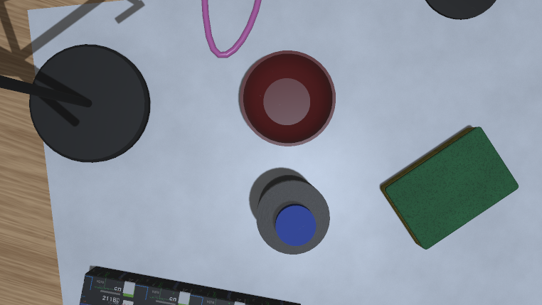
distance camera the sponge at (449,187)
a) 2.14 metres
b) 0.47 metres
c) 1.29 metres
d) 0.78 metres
b) 0.47 metres
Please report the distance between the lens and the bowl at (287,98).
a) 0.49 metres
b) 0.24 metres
a) 0.49 metres
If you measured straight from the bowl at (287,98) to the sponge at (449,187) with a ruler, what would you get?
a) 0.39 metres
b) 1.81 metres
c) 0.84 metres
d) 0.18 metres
d) 0.18 metres
